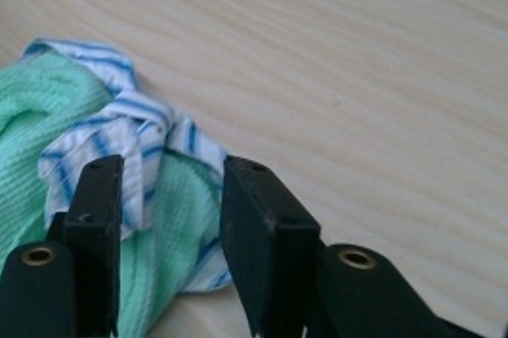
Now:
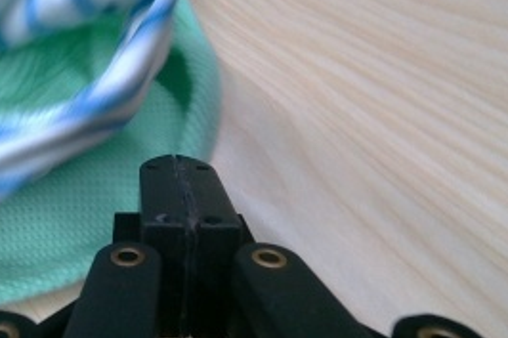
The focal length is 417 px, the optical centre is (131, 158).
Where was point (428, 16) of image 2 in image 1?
[237, 138]
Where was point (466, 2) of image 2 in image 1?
[271, 123]
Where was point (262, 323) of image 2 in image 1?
on the gripper
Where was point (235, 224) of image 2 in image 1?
on the gripper
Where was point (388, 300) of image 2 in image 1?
out of view
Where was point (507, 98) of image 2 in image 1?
hidden
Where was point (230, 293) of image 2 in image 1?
on the gripper
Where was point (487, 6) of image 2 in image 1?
[288, 126]
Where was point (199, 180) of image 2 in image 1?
on the gripper
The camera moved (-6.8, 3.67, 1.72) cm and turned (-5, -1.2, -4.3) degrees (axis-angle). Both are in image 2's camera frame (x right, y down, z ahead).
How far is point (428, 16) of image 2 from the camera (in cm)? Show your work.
Same point in image 1: (237, 138)
Lens distortion: small
Without the rotation = (237, 138) rotated by (5, 1.2, 4.3) degrees = (250, 110)
Disparity in x = 250 - 428 = -178 px
Pixels from centre = 250 - 131 = 119 px
Depth = (focal length * move right - pixels from centre * move ahead) / disparity = (417 * (-6.8) - 119 * 1.72) / (-178) = (-2835.6 - 204.68) / (-178) = -3040.28 / (-178) = 17.1 cm
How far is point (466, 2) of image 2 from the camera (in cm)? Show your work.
Same point in image 1: (271, 123)
Lens distortion: small
Without the rotation = (271, 123) rotated by (5, 1.2, 4.3) degrees = (286, 97)
Disparity in x = 286 - 466 = -180 px
Pixels from centre = 286 - 131 = 155 px
Depth = (focal length * move right - pixels from centre * move ahead) / disparity = (417 * (-6.8) - 155 * 1.72) / (-180) = (-2835.6 - 266.6) / (-180) = -3102.2 / (-180) = 17.2 cm
